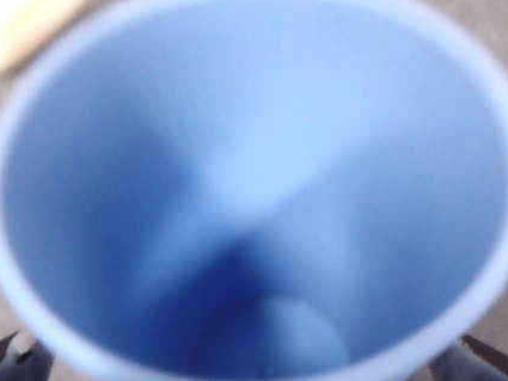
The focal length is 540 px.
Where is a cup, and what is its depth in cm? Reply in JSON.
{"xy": [261, 183], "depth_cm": 13.7}
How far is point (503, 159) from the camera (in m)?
0.075
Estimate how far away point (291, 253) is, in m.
0.156
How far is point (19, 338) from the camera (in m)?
0.115
